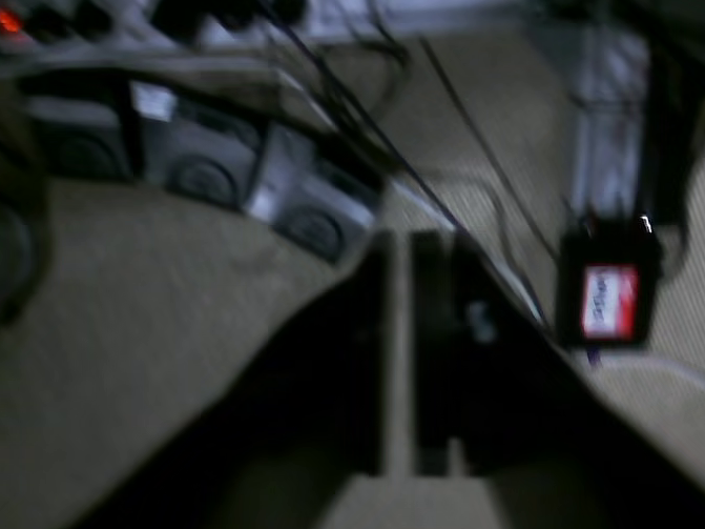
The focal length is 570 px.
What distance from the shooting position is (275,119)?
569mm

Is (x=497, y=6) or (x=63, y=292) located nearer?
(x=497, y=6)

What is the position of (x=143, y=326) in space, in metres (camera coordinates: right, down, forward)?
(-0.245, 0.074, 0.708)

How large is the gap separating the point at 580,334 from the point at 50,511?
81.4 cm

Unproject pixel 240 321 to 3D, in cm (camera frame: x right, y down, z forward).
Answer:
(-12.8, 6.7, 68.3)

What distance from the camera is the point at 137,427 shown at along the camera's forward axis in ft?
2.58

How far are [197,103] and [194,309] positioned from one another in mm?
245

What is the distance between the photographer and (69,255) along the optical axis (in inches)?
26.67

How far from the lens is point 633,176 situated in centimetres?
49.7

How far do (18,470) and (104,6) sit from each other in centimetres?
69.8

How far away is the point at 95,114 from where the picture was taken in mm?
557

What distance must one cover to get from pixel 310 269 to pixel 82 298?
27.8 centimetres

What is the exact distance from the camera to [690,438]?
2.353ft

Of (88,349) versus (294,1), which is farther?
(88,349)

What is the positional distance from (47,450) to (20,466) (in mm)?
63

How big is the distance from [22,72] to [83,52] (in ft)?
0.25

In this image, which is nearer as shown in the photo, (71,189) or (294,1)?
(294,1)

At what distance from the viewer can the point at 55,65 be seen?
51.9cm

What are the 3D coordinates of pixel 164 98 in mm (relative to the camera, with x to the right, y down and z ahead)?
(-173, -155, 557)

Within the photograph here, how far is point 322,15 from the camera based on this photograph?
0.46 meters

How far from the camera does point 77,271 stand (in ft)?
2.25
